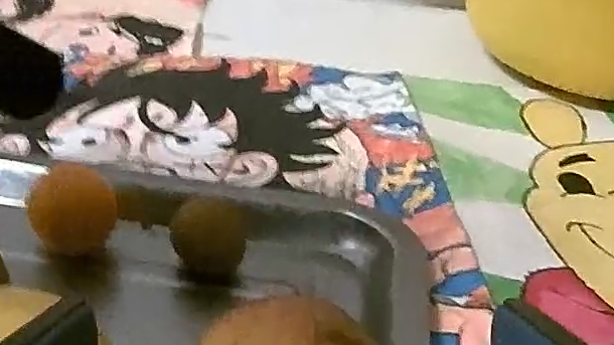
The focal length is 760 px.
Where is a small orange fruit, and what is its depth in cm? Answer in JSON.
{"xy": [72, 207], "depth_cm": 26.1}
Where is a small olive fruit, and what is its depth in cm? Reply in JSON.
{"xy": [206, 237], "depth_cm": 26.3}
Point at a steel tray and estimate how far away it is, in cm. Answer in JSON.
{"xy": [403, 271], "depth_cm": 25.5}
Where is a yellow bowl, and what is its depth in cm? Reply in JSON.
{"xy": [588, 30], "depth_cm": 40.3}
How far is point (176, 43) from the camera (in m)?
0.473
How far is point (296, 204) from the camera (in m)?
0.294
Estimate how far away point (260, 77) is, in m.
0.428
